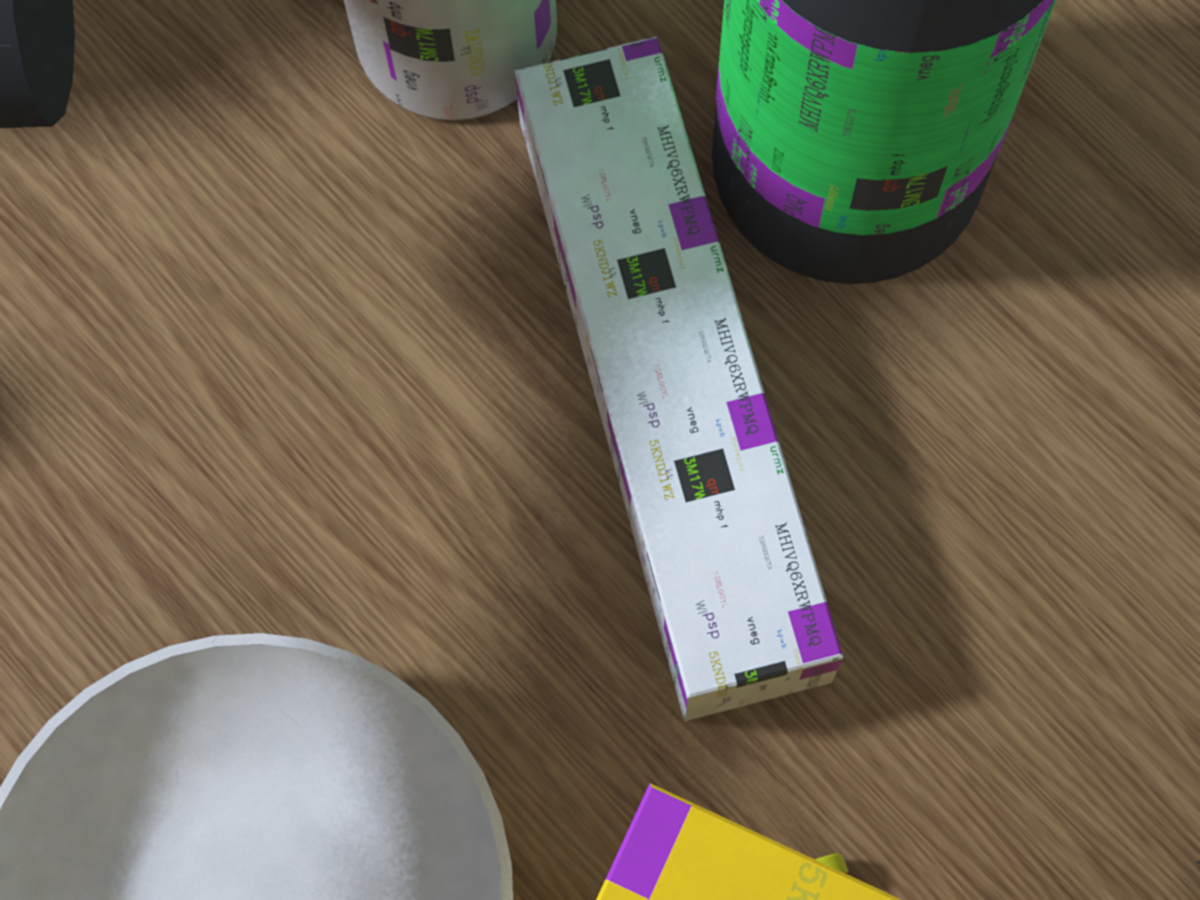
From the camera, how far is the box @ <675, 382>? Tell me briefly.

Roughly 641 millimetres from the viewpoint.

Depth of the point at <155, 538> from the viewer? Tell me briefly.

Looks like 668 millimetres.

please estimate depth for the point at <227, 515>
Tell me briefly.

670 millimetres.

